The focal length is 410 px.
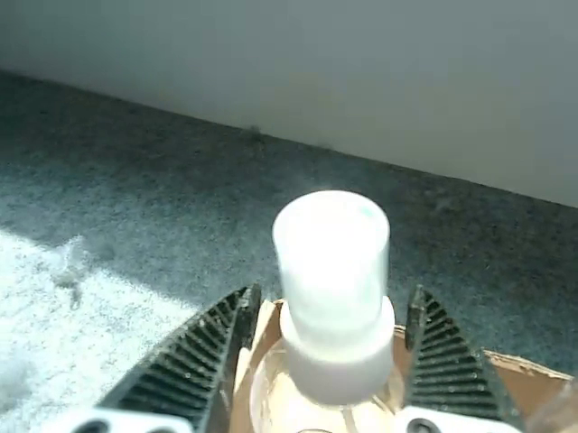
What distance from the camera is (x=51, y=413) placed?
0.185 metres

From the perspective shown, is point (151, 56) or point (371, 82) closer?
point (371, 82)

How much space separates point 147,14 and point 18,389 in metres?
0.261

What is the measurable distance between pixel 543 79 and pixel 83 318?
0.283m

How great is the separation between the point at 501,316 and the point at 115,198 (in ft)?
0.831

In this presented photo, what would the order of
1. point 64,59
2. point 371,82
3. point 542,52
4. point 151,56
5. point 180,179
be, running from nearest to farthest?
point 542,52 < point 371,82 < point 180,179 < point 151,56 < point 64,59

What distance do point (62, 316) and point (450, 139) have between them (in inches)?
10.13

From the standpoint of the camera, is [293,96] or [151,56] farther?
[151,56]

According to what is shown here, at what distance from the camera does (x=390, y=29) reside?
24.2 cm

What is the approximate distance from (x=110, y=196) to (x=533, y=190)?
28.9 cm

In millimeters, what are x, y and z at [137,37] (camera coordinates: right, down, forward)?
(-129, -143, 325)

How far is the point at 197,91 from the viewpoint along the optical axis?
33.6 cm

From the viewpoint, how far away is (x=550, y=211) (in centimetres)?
26.6

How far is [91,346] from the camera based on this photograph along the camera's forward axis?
20.7 centimetres

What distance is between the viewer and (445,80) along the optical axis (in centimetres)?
24.9

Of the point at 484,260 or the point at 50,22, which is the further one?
the point at 50,22

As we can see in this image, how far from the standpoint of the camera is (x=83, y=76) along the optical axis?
38.2 centimetres

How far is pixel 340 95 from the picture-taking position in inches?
11.22

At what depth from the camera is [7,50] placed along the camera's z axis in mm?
405

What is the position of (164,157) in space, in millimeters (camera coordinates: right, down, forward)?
(-105, -46, 315)

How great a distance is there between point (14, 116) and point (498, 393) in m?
0.425

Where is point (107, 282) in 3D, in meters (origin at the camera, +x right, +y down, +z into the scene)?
(-0.110, 0.038, 0.235)

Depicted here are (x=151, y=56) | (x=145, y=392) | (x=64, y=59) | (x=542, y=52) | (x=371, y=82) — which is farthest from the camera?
(x=64, y=59)
